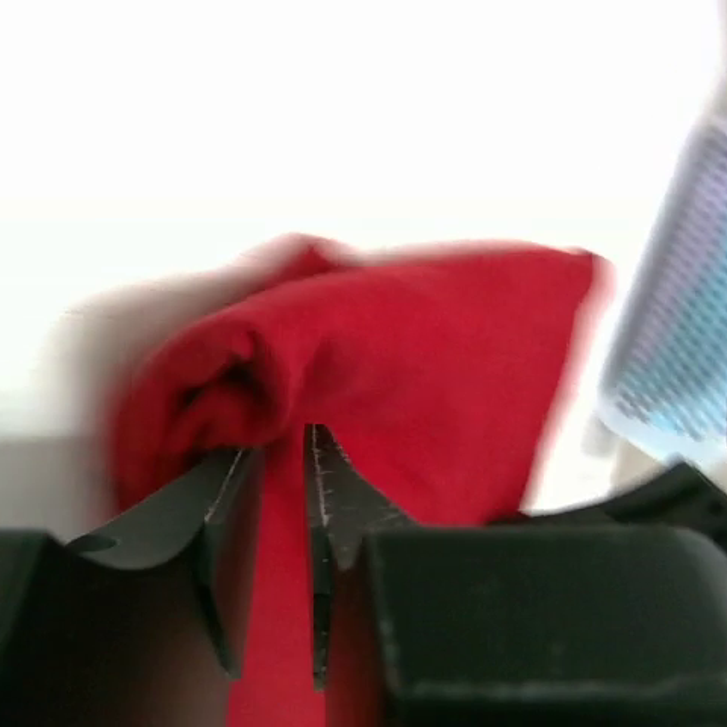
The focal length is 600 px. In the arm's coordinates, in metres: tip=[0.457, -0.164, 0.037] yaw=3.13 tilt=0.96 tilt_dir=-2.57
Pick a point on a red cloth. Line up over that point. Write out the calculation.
Red cloth: at (429, 359)
Where the gripper would land: (268, 430)
Error right in the image: about 0.092 m
Error up in the image: about -0.011 m, after correcting for the viewing angle (in raw pixels, the point is above the landing spot)
Image right, in the arm's axes = (cos(yaw), sin(yaw)) = (cos(3.13), sin(3.13)) = (-1.000, 0.012)
Image up, in the arm's axes = (-sin(yaw), cos(yaw)) = (-0.012, -1.000)
Move = error right * image right + error up * image up = 0.092 * (-1.000, 0.012) + (-0.011) * (-0.012, -1.000) = (-0.092, 0.012) m
Target = tip + move = (0.457, -0.164) + (-0.092, 0.012) = (0.365, -0.152) m
Distance to move = sqrt((-0.092)^2 + 0.012^2) = 0.093 m
Lined up before the move (within 0.02 m)? 0.093 >= 0.02, so no
